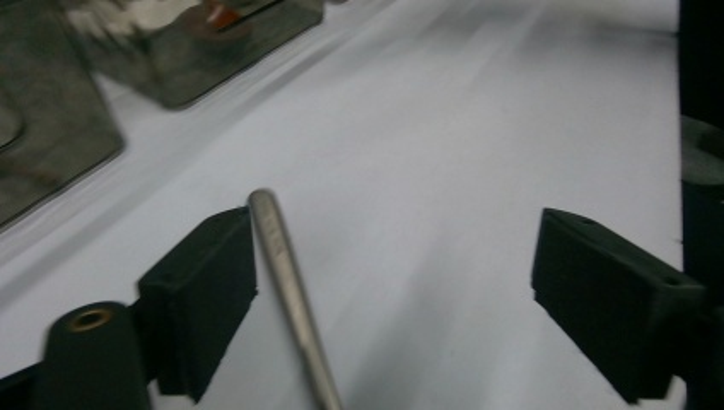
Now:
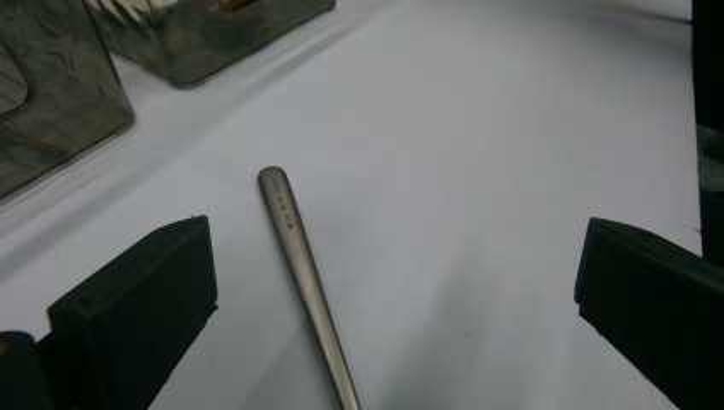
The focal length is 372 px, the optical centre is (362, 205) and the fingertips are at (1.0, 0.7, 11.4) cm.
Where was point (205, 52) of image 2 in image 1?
[194, 72]
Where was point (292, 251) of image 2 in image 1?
[281, 276]
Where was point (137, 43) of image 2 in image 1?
[126, 66]
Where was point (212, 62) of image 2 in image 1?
[201, 82]
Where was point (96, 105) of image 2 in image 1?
[87, 132]
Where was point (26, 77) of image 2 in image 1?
[19, 111]
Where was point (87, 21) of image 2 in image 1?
[70, 49]
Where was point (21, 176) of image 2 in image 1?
[15, 206]
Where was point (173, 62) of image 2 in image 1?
[162, 84]
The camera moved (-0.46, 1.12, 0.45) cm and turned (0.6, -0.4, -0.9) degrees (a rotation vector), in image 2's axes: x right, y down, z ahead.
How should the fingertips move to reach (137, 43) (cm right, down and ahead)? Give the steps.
In image 1: (126, 66)
Lens distortion: small
Corrected for the turn = (126, 66) rotated by (-0.6, 0.4, 0.9) degrees = (133, 67)
Shift in y = 67 − 43 = 24 px
Pixels from centre = 67 − 205 = -138 px
Depth = (focal length × move down − pixels from centre × move ahead) ÷ shift = (372 × 1.12 − (-138) × 0.45) ÷ 24 = (416.64 − (-62.1)) ÷ 24 = 478.74 ÷ 24 = 19.9 cm
Right of the camera = (x − centre x) × depth ÷ focal length = (137 − 362) × 19.9 ÷ 372 = -12.0 cm
Down from the camera = (y − centre y) × depth ÷ focal length = (43 − 205) × 19.9 ÷ 372 = -8.7 cm
Offset = (right, down, depth) − fingertips = (-12.0, -8.7, 19.9) − (1.0, 0.7, 11.4) = (-13.0, -9.4, 8.5) cm
Between the fingers? no
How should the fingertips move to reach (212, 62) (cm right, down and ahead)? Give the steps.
In image 1: (201, 82)
Lens distortion: small
Corrected for the turn = (201, 82) rotated by (-0.6, 0.4, 0.9) degrees = (207, 84)
Shift in y = 84 − 62 = 22 px
Pixels from centre = 84 − 205 = -121 px
Depth = (focal length × move down − pixels from centre × move ahead) ÷ shift = (372 × 1.12 − (-121) × 0.45) ÷ 22 = (416.64 − (-54.45)) ÷ 22 = 471.09 ÷ 22 = 21.4 cm
Right of the camera = (x − centre x) × depth ÷ focal length = (212 − 362) × 21.4 ÷ 372 = -8.6 cm
Down from the camera = (y − centre y) × depth ÷ focal length = (62 − 205) × 21.4 ÷ 372 = -8.2 cm
Offset = (right, down, depth) − fingertips = (-8.6, -8.2, 21.4) − (1.0, 0.7, 11.4) = (-9.6, -8.9, 10.0) cm
Between the fingers? no
